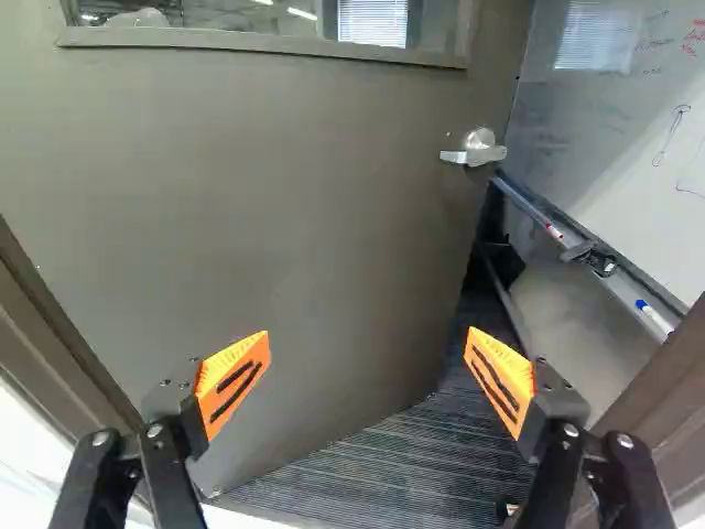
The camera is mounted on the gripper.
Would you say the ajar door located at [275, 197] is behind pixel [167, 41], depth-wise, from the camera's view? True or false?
True
